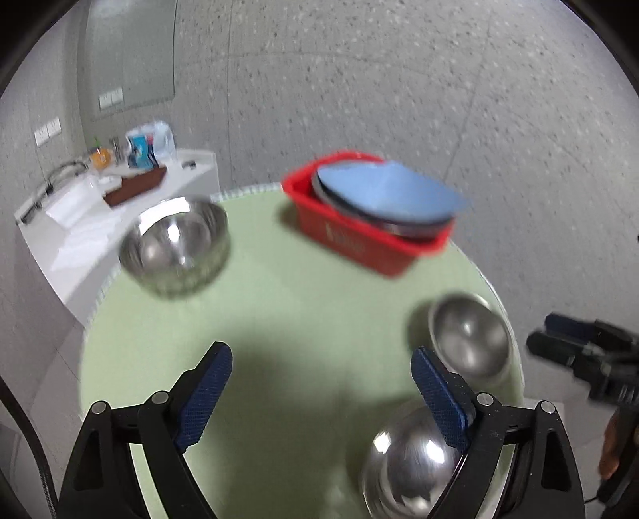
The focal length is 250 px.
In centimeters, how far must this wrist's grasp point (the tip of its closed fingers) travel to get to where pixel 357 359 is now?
17.1

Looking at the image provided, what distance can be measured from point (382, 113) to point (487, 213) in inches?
14.80

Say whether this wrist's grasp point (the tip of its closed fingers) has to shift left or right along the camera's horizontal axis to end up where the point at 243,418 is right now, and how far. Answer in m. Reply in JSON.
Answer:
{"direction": "left", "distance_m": 0.080}

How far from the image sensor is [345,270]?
36.9cm

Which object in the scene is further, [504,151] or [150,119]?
[150,119]

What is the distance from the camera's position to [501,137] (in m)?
0.378

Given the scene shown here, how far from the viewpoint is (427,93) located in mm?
381

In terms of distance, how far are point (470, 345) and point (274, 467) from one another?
29.9 cm

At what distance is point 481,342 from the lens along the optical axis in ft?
0.956

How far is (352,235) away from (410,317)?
0.143m

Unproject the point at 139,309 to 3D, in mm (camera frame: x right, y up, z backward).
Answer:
(-251, -42, -273)

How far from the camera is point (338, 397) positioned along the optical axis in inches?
9.92

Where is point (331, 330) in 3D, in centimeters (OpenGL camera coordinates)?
(1.5, -6.4, -30.4)

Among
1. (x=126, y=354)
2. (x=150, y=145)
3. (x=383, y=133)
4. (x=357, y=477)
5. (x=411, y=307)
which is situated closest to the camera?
(x=357, y=477)

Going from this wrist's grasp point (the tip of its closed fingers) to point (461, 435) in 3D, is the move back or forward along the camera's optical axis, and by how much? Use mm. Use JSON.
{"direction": "back", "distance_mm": 73}

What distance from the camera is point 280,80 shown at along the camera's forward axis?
1.473ft

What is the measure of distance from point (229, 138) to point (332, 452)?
30.34 inches

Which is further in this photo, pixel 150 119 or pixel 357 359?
pixel 150 119

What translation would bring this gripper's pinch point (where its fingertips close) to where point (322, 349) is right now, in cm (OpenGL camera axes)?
(0.4, -5.0, -15.5)

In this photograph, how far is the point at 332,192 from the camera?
0.329m

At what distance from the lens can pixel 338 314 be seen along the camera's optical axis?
1.048 ft

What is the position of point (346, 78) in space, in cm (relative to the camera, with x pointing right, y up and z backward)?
(6.0, 45.1, -41.1)

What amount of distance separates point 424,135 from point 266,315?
51.0cm

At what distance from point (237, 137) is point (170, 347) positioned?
60.9 centimetres

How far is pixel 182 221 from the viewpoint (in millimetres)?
334

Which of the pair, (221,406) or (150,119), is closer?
(221,406)

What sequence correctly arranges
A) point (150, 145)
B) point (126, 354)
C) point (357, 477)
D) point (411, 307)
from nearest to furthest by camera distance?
point (357, 477) → point (126, 354) → point (411, 307) → point (150, 145)
